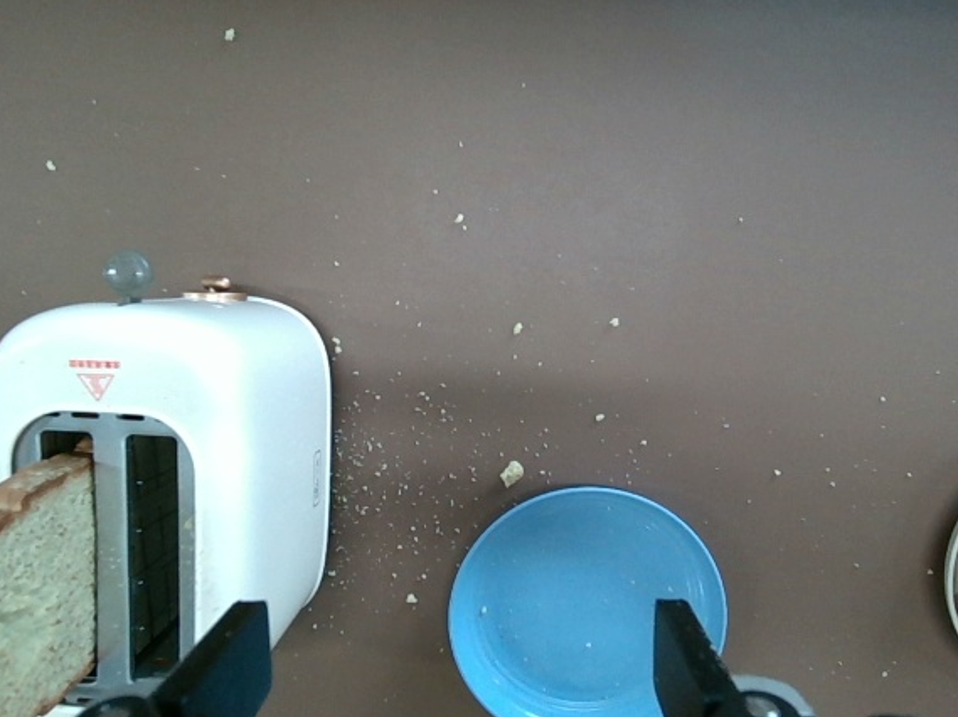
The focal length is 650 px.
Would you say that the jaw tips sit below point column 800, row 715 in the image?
No.
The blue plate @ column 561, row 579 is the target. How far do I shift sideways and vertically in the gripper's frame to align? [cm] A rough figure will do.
It's 5 centimetres to the right and 12 centimetres down in the gripper's frame.
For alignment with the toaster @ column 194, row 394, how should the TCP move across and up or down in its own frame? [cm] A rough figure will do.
To center the toaster @ column 194, row 394 on the tool axis, the gripper moves 14 centimetres to the left and 4 centimetres up.
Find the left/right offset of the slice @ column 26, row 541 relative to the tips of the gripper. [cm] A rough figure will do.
Something like 19 centimetres to the left.
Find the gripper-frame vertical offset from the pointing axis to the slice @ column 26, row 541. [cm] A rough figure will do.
The up/down move of the end effector in its own frame that lines it up with the slice @ column 26, row 541 is 2 centimetres down.
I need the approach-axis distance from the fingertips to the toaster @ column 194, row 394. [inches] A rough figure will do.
6 inches.
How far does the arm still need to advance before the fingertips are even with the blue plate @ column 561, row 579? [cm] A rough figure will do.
30 centimetres along the approach axis.
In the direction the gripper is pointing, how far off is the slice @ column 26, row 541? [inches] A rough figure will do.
Roughly 4 inches.
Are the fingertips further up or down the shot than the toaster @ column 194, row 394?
The fingertips are further down in the shot.
